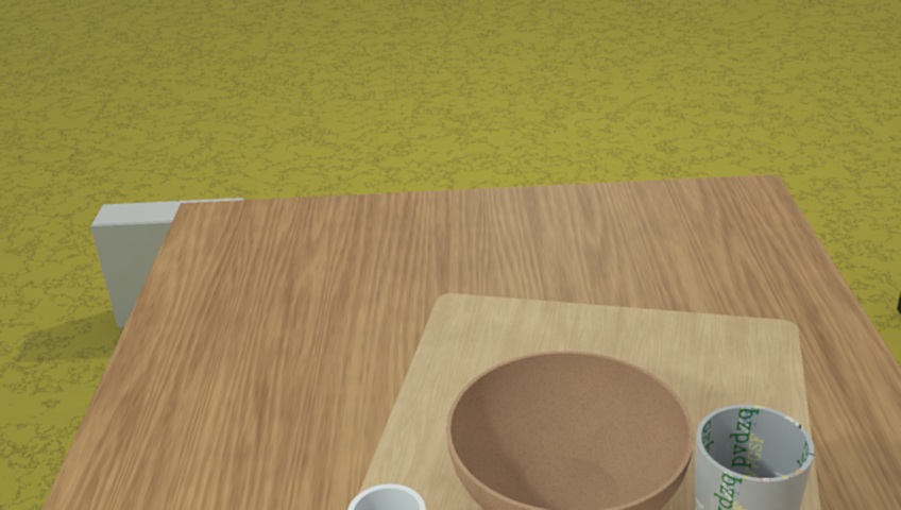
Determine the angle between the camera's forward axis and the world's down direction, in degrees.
59°
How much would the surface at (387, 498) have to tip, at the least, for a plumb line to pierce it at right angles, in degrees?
90°
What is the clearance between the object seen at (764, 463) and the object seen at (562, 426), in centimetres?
0.5 cm
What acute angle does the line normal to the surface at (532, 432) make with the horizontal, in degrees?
50°
